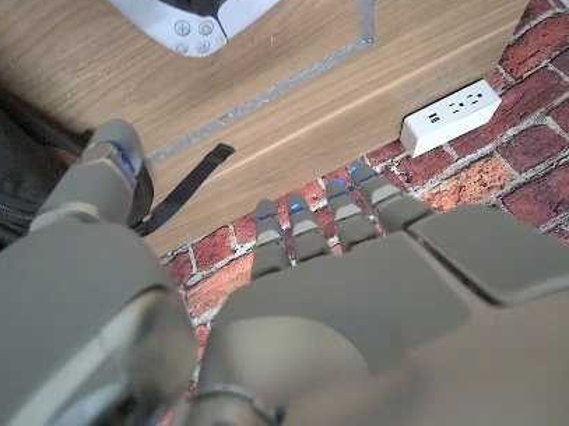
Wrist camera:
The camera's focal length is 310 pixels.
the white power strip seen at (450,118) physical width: 7.1 centimeters
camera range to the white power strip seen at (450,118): 50.8 centimeters
